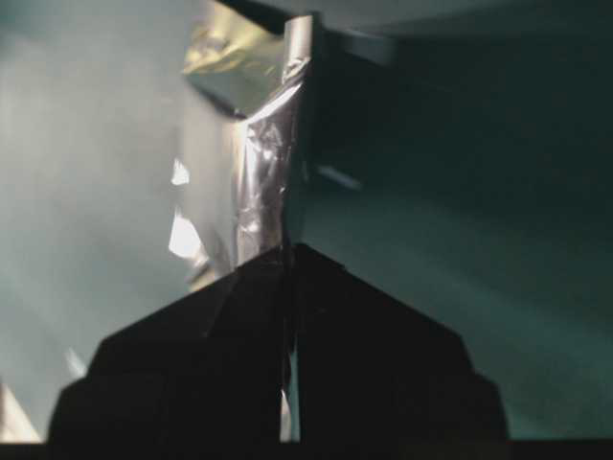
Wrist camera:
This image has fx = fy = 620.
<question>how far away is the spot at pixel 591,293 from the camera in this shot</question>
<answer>6.6 in</answer>
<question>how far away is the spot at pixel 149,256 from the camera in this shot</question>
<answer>13.0 in</answer>
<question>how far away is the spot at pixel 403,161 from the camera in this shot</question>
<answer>8.1 in</answer>
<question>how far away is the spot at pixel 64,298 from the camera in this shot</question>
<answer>16.3 in</answer>
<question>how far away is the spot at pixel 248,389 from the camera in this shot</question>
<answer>3.8 in</answer>
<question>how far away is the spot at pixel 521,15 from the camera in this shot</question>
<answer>6.8 in</answer>
